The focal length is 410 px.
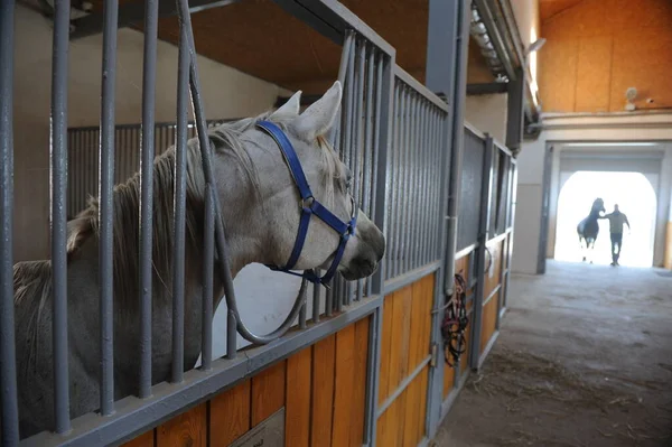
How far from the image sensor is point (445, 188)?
2.50 m

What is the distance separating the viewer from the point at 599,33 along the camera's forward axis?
29.1 feet

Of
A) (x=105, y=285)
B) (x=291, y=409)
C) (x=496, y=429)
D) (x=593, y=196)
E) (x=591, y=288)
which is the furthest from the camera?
(x=593, y=196)

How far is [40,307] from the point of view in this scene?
864 millimetres

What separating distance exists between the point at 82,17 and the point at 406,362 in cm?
382

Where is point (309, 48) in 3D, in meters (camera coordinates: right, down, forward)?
(-0.32, -2.13, 5.00)

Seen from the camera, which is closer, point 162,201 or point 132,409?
point 132,409

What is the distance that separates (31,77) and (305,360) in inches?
136

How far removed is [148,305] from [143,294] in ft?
0.07

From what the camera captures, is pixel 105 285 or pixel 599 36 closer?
pixel 105 285

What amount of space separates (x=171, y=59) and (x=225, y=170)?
13.2 feet

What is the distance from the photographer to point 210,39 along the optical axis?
4656 mm

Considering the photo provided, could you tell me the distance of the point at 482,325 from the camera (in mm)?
3889

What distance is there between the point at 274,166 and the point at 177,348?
456 mm

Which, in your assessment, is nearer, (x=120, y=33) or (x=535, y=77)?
(x=120, y=33)

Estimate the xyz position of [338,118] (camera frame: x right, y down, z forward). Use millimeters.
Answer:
(9, -346, 1350)

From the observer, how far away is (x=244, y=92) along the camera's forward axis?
5.89m

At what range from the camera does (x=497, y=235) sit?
14.4 ft

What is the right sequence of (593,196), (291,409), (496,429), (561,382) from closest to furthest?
(291,409) < (496,429) < (561,382) < (593,196)

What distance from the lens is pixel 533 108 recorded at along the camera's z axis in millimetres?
8109

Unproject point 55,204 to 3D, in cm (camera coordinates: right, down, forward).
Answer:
(-40, -3, 59)

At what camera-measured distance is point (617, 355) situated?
4156 millimetres

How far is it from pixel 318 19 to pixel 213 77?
4.53 m
